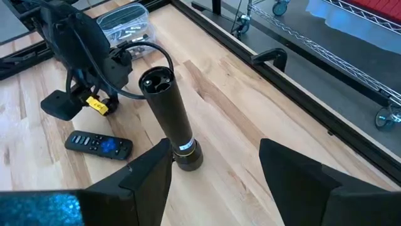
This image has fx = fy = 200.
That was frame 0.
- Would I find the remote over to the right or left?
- Left.
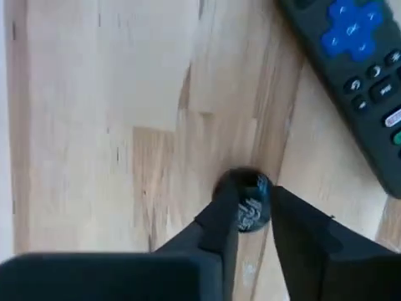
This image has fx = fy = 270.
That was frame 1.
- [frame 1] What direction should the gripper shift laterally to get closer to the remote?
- Right.
